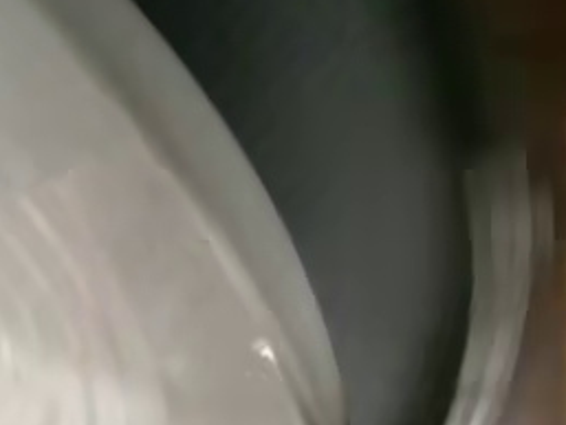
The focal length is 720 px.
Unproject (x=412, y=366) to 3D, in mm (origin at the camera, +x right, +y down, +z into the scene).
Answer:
(40, 47, 214)

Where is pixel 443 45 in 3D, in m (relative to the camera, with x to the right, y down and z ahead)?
(0.039, -0.041, 0.171)

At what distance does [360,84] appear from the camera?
0.577 ft

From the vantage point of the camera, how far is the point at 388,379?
0.712ft

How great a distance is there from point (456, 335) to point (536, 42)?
0.288ft

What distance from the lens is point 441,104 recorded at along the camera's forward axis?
0.583ft

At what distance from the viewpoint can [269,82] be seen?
0.176 metres

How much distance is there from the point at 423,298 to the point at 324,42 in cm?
7.9

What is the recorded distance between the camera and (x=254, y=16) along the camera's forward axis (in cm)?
16.9

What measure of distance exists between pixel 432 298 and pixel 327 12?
0.284 ft

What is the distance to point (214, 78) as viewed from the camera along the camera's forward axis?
0.176 m

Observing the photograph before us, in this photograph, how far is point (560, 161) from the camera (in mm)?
184

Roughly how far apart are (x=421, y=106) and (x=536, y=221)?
48 millimetres

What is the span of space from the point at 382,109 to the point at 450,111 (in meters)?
0.017

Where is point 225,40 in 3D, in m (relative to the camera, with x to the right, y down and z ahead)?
(-0.013, -0.041, 0.172)

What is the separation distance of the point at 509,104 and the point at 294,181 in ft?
0.193

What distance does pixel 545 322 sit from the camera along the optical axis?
0.207 m

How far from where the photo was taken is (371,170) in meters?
0.186
